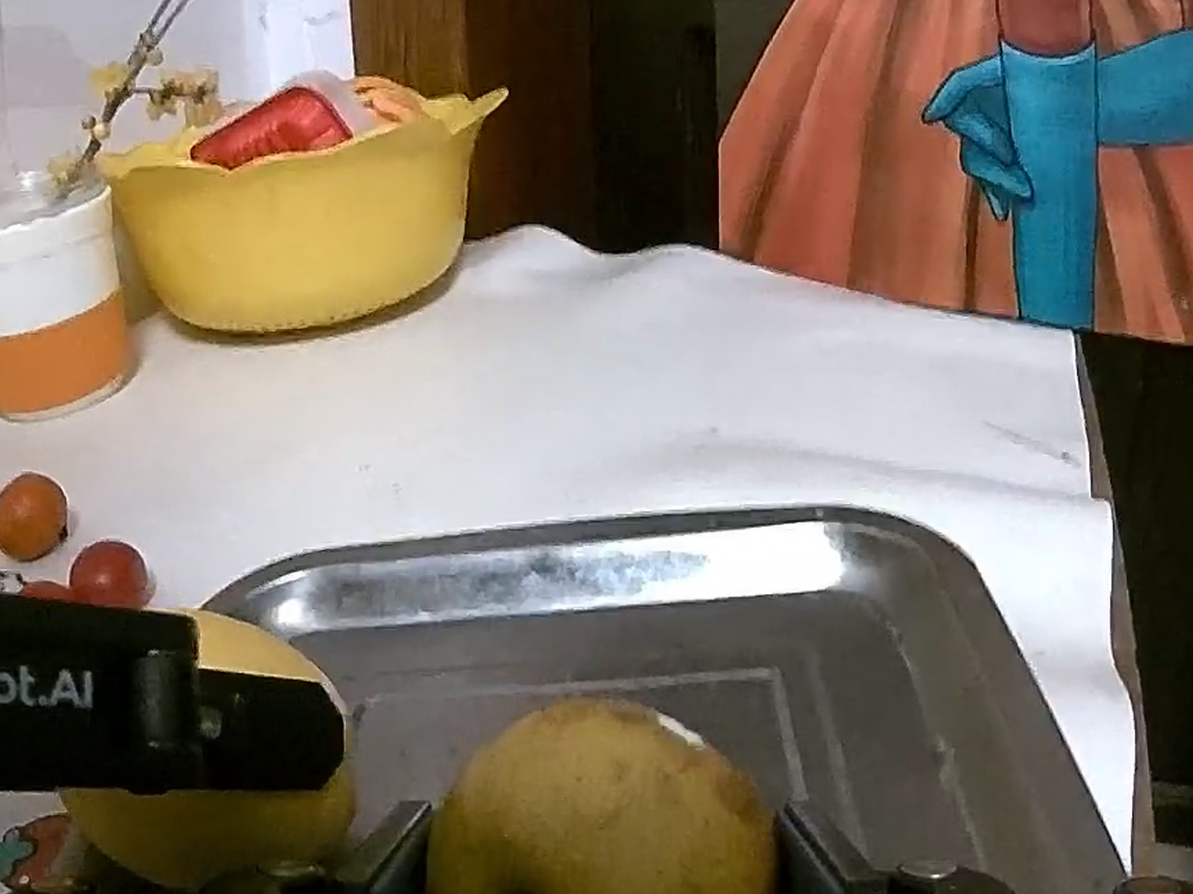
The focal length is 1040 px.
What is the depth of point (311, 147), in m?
0.432
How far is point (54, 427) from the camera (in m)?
0.413
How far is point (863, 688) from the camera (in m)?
0.235
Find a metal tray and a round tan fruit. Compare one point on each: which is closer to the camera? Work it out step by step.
Metal tray: pixel (838, 650), depth ~ 24.8 cm
Round tan fruit: pixel (599, 862), depth ~ 11.3 cm
Compare the depths: 11.3 < 24.8
Answer: round tan fruit
